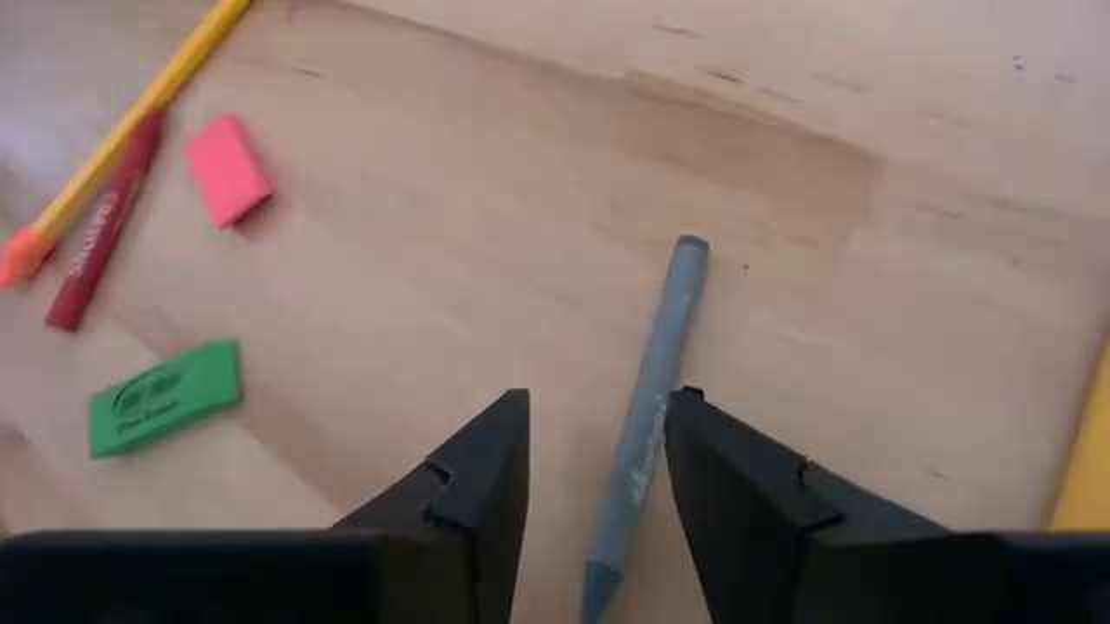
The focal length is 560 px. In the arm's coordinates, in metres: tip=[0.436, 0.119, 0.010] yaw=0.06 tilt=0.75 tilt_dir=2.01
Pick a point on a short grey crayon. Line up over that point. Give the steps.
Short grey crayon: pixel (646, 411)
Where the gripper would land: (624, 425)
Gap right in the picture ≈ 0.005 m
Gap up in the picture ≈ 0.003 m
Picture right, in the arm's axes = (cos(yaw), sin(yaw)) = (cos(0.06), sin(0.06)) = (0.998, 0.060)
Picture up, in the arm's axes = (-sin(yaw), cos(yaw)) = (-0.060, 0.998)
Move = gap right · picture right + gap up · picture up = 0.005 · (0.998, 0.060) + 0.003 · (-0.060, 0.998) = (0.005, 0.003) m
Goal = tip + move = (0.436, 0.119) + (0.005, 0.003) = (0.441, 0.122) m
Distance to move = √(0.005² + 0.003²) = 0.006 m
Lined up to begin with (within 0.02 m)? 0.006 < 0.02, so yes
